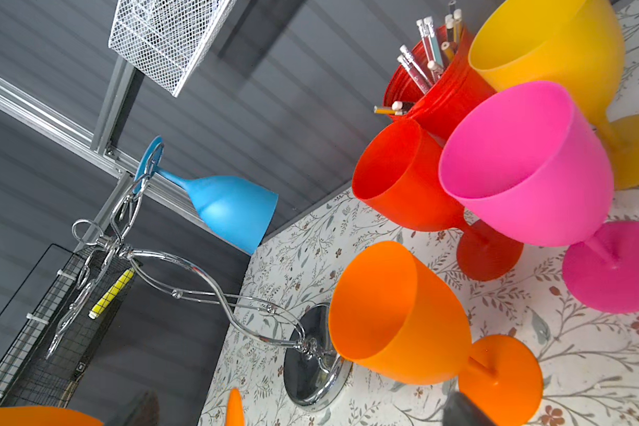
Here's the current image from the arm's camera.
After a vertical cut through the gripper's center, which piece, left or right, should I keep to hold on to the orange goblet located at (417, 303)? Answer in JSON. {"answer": "right"}
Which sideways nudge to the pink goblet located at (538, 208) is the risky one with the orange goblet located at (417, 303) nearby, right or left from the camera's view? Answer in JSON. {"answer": "left"}
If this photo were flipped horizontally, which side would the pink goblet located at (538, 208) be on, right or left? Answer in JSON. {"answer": "left"}
